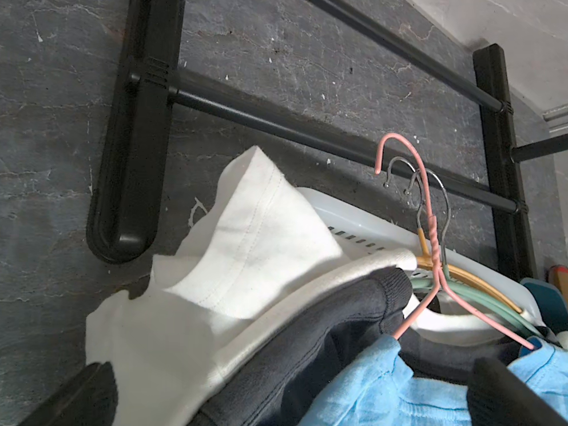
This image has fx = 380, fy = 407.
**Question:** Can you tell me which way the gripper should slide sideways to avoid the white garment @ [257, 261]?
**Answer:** right

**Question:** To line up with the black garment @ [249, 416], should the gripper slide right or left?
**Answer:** left

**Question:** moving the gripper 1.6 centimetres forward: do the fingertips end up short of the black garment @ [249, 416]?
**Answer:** yes

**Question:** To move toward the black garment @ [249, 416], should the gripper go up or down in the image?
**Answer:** down

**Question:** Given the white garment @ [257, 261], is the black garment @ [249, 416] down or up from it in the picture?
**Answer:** down

